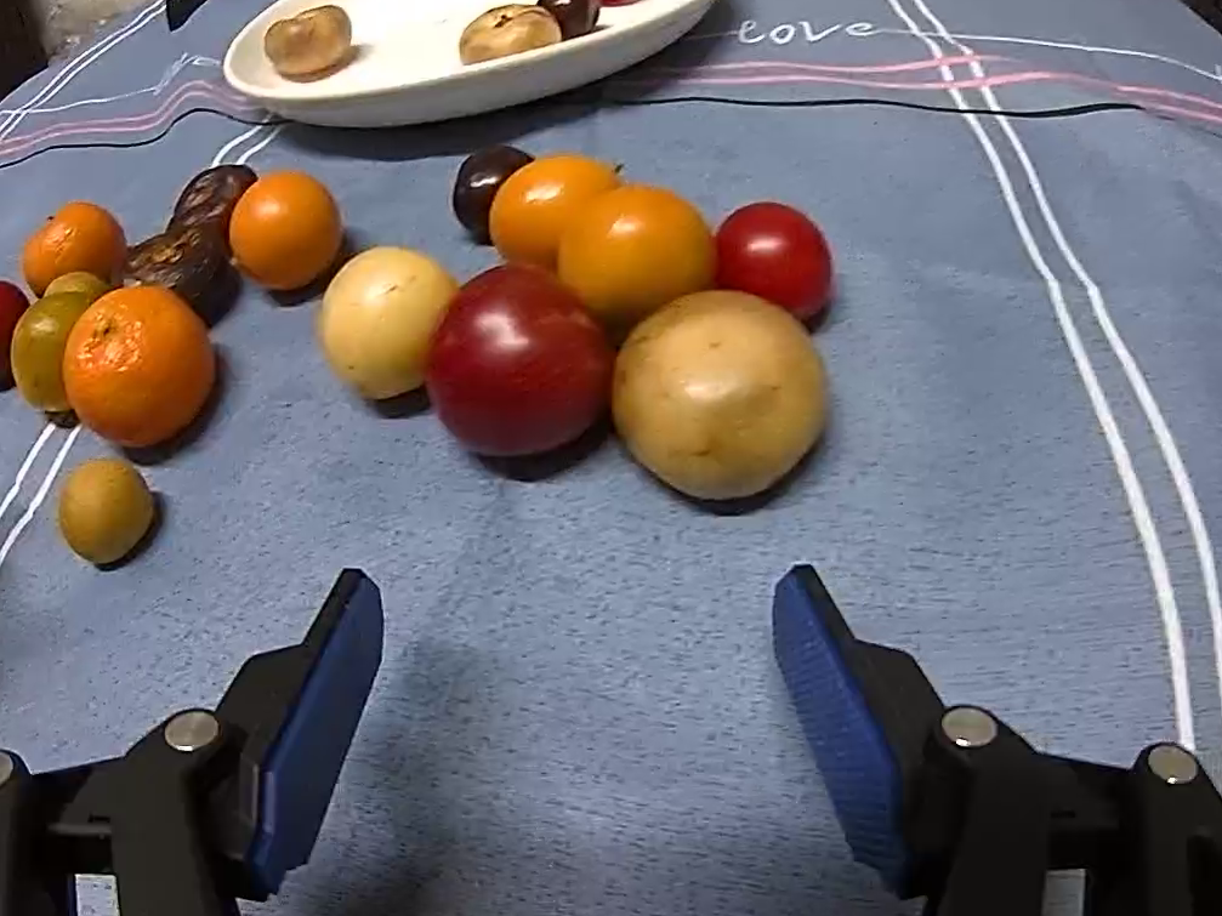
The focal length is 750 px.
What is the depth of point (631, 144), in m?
0.255
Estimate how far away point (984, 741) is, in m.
0.068
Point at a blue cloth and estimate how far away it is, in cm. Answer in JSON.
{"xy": [1169, 417], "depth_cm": 14.6}
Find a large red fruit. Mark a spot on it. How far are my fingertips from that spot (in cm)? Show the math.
Where the fingertips would meet: at (588, 597), depth ~ 12.9 cm
Large red fruit: at (521, 363), depth ~ 15.1 cm
Ahead = object depth - fingertip depth = 15.1 - 12.9 = 2.2 cm
Right of the fingertips ~ -1.3 cm
Down from the fingertips ~ -4.2 cm
Total distance = sqrt(ahead**2 + right**2 + down**2) = sqrt(2.2**2 + (-1.3)**2 + (-4.2)**2) = 4.9 cm
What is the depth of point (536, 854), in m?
0.111
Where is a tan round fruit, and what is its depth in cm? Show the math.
Pixel: (716, 385)
Edge pixels: (613, 395), (824, 395)
Apparent size = 824 - 613 = 211 px
Physical size ~ 4.3 cm
Depth = focal length * physical size / apparent size = 750 * 4.3 / 211 = 15.3 cm
